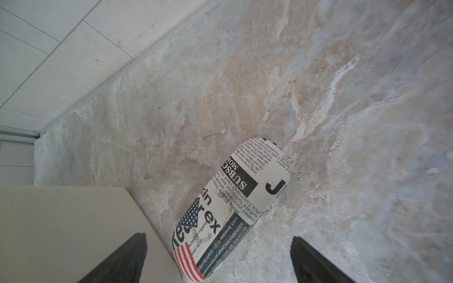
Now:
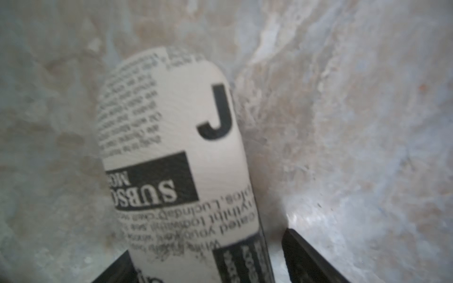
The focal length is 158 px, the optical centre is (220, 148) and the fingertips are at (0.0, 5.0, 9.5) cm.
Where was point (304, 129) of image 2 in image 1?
[322, 175]
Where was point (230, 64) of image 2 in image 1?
[281, 141]
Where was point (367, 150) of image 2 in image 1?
[366, 192]
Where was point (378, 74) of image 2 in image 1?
[366, 150]
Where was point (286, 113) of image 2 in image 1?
[310, 165]
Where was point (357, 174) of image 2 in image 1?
[360, 206]
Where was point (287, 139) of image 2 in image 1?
[311, 179]
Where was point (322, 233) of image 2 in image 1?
[340, 244]
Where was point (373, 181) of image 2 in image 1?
[374, 213]
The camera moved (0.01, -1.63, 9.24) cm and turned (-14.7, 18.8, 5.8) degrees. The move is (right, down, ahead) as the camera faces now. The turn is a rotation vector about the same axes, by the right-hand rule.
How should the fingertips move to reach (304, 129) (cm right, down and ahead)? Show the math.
In image 1: (322, 175)
Lens distortion: small
Without the rotation = (322, 175) rotated by (14.7, -18.8, -5.8) degrees = (259, 126)
Parallax in x = 259 - 304 = -45 px
Pixels from centre = 259 - 220 = 39 px
Depth = (focal length * move right - pixels from centre * move ahead) / parallax = (158 * 0.01 - 39 * 9.24) / (-45) = (1.58 - 360.36) / (-45) = -358.78 / (-45) = 8.0 cm
Right of the camera = (x - centre x) * depth / focal length = (304 - 220) * 8.0 / 158 = 4.3 cm
Down from the camera = (y - centre y) * depth / focal length = (129 - 148) * 8.0 / 158 = -1.0 cm
From the fingertips = (right, down, depth) - fingertips = (4.3, -1.0, 8.0) - (0.0, 5.0, 9.5) = (4.3, -6.0, -1.5) cm
Would the fingertips close on that exact spot? no
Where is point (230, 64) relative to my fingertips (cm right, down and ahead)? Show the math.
In image 1: (281, 141)
Lens distortion: small, but non-square pixels can throw off triangulation
Depth by eye ~ 7.7 cm
Right of the camera ~ 0.5 cm
Down from the camera ~ -3.8 cm
From the fingertips = (right, down, depth) - fingertips = (0.5, -3.8, 7.7) - (0.0, 5.0, 9.5) = (0.5, -8.8, -1.8) cm
Would the fingertips close on that exact spot? no
